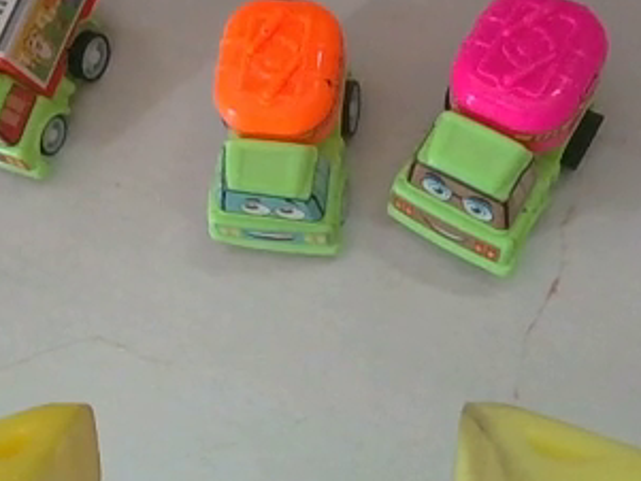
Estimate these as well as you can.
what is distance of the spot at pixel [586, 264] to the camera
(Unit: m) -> 0.180 metres
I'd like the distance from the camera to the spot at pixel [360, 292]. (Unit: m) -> 0.187 metres
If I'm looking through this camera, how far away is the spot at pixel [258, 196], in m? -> 0.167 metres
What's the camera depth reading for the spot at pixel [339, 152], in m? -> 0.182 metres
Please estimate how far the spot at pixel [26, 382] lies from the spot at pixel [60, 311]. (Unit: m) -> 0.018 metres
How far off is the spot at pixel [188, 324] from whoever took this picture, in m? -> 0.193 metres
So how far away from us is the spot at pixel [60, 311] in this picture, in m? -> 0.200 metres
